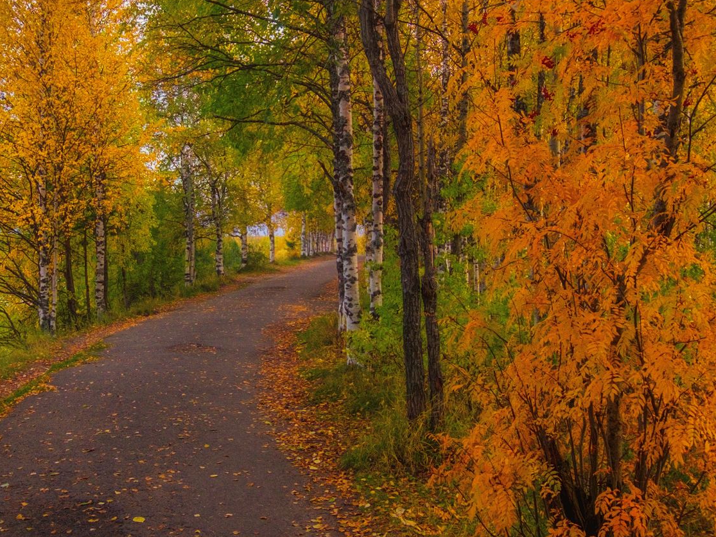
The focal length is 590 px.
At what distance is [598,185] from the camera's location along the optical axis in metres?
3.20

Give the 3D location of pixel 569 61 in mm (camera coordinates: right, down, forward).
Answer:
(1173, -1185, 3508)

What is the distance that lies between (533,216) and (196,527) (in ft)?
13.0

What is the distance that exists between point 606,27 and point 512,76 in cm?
63

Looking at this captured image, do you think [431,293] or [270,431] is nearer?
[431,293]

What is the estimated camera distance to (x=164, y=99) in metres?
16.1

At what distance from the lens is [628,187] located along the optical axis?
328 cm

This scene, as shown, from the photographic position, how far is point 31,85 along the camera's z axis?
13.2 m

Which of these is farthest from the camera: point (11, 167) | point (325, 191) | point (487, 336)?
point (325, 191)

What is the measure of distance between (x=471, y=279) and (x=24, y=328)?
1296cm

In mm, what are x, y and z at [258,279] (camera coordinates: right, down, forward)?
(-5013, 490, 28370)

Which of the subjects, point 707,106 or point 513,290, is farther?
point 707,106

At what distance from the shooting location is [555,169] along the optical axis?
3.41 metres

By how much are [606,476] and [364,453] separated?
3109 millimetres

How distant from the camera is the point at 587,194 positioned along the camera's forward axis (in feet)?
10.5

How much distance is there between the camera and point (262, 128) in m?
11.2

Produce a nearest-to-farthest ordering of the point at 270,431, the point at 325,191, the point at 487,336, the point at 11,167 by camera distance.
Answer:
the point at 487,336, the point at 270,431, the point at 11,167, the point at 325,191

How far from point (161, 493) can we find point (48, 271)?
40.5 ft

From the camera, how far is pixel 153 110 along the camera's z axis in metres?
14.5

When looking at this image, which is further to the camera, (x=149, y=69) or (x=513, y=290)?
(x=149, y=69)

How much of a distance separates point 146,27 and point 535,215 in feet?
25.6

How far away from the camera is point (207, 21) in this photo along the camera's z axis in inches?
346

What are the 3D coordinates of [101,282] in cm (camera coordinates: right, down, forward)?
(-760, 40, 1643)
